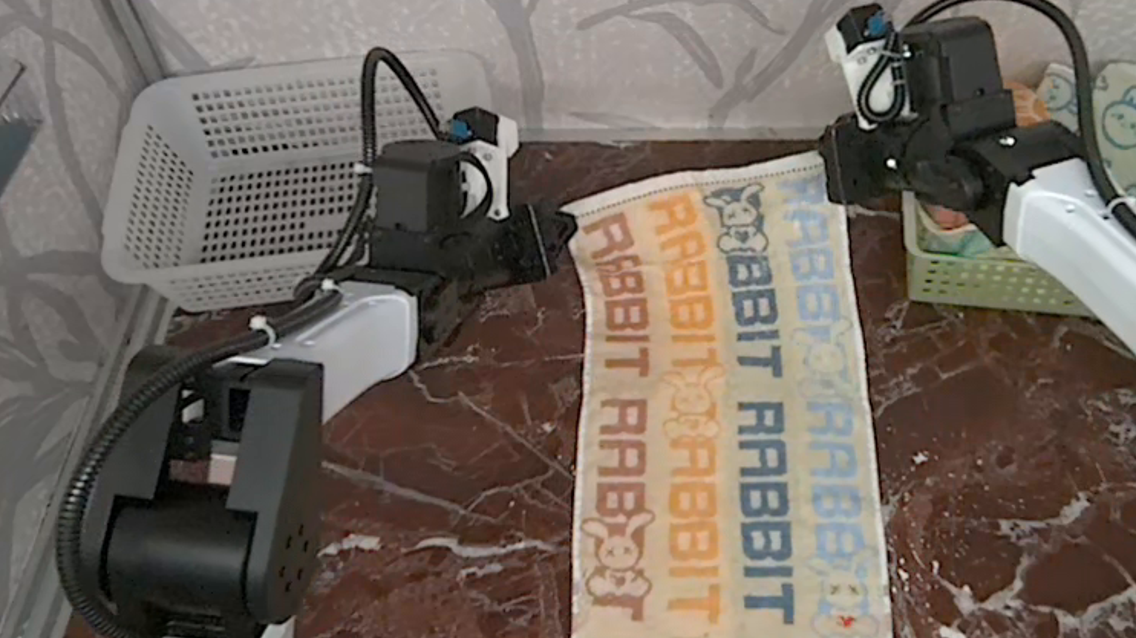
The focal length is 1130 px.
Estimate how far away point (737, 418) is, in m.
1.021
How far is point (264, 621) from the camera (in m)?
0.537
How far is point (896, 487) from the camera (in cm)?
98.2
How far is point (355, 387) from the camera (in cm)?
66.6
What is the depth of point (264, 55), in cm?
120.4
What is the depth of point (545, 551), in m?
0.944
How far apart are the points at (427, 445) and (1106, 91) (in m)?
0.752
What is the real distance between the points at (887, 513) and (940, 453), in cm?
8.0
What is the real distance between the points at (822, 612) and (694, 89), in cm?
58.6
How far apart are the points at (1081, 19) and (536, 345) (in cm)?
66.4
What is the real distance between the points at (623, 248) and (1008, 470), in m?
0.394
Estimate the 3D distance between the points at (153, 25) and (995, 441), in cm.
93.2
